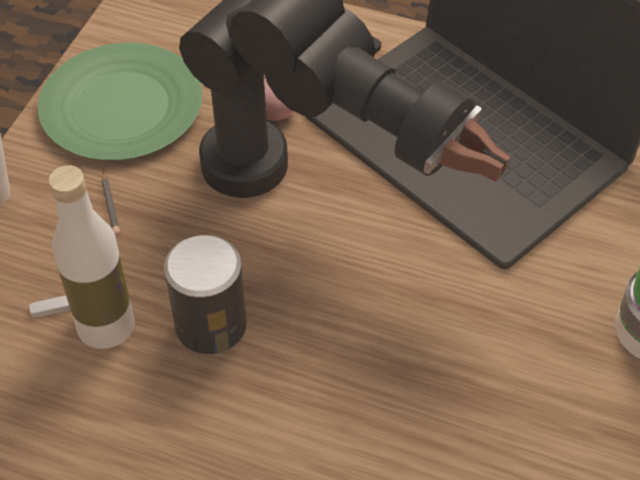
Looking through the camera, the pencil at (x=110, y=205) is about 131 cm away.
Measured from the camera, the farther of the can at (x=206, y=294) and the point at (x=485, y=220) is the point at (x=485, y=220).
Between the can at (x=206, y=294) and the laptop at (x=532, y=110), the distance is 49 cm.
The laptop at (x=532, y=110) has a depth from the camera of 139 cm.
The nearer to the camera, of the point at (x=546, y=418) and the point at (x=292, y=118), is the point at (x=546, y=418).
